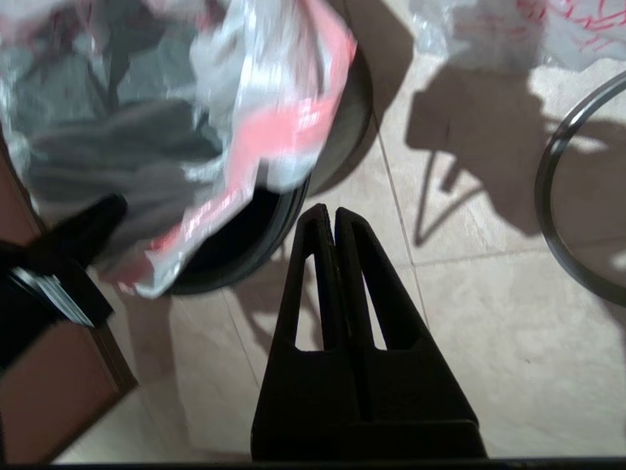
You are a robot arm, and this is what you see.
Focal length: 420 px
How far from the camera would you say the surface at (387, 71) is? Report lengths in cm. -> Looks like 45.0 cm.
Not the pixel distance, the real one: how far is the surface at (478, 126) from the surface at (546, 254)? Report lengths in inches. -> roughly 6.3 in
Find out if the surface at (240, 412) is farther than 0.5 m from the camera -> yes
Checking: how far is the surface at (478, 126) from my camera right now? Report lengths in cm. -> Close to 44.4 cm.
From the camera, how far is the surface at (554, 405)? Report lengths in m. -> I'd estimate 0.528 m.
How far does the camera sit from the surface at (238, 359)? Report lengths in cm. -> The surface at (238, 359) sits about 71.0 cm away.
